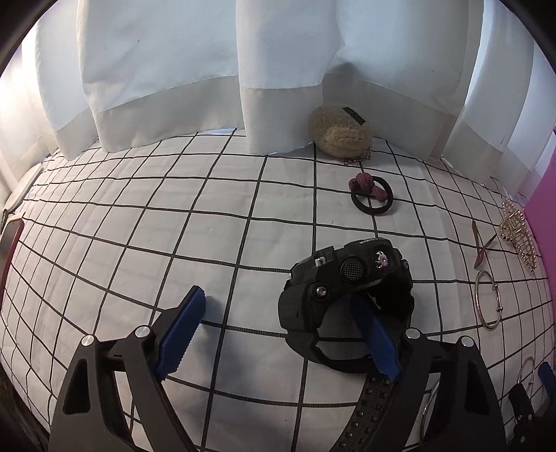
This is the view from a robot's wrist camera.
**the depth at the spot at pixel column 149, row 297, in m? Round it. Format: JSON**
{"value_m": 0.11}

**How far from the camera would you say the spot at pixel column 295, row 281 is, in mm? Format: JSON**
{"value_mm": 92}

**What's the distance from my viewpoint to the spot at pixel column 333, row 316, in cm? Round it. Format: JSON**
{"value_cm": 11}

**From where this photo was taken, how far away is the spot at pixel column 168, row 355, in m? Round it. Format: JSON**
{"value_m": 0.06}

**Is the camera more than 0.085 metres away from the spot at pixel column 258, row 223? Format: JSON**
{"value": true}

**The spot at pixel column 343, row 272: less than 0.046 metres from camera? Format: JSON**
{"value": false}

